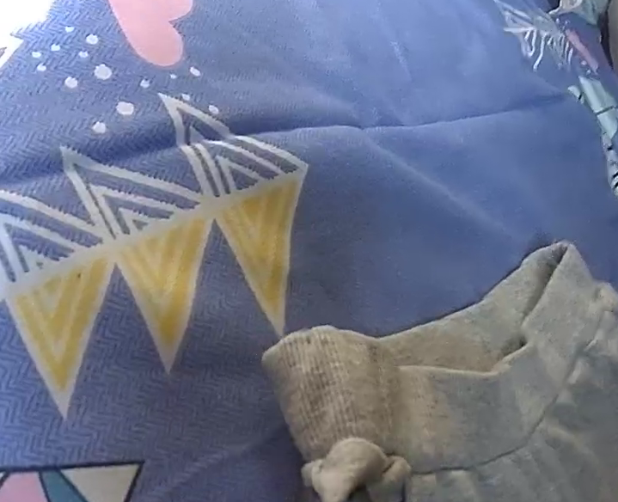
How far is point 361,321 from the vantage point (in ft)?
0.82

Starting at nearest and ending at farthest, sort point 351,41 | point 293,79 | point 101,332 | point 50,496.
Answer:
point 50,496 → point 101,332 → point 293,79 → point 351,41

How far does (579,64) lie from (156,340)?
674 millimetres

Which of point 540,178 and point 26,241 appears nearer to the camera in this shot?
point 26,241

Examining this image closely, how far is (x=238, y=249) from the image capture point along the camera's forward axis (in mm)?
218

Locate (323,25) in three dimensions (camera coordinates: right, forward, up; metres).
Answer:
(0.007, 0.319, 0.117)

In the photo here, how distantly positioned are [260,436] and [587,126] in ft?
1.75

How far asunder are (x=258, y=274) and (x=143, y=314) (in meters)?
0.05

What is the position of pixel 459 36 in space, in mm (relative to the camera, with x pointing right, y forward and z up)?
(108, 451, 162)

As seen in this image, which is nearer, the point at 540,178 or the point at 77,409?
the point at 77,409

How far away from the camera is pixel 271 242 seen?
230 mm

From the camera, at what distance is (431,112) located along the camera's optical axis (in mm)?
371

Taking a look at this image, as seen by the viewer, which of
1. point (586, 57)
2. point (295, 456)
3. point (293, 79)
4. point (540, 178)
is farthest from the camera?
point (586, 57)

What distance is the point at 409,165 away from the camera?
0.32 m

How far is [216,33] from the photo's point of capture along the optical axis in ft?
0.84

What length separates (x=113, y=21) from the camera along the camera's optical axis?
0.21 m

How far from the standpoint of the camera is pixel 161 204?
0.663 ft

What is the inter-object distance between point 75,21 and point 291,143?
0.326 ft

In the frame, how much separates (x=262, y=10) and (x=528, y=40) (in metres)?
0.38

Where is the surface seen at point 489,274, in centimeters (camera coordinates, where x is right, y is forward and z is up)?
(9.8, 34.3, -1.2)

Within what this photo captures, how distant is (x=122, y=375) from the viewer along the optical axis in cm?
17.1

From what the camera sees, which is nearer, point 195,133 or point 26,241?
point 26,241

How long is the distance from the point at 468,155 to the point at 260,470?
0.26 metres
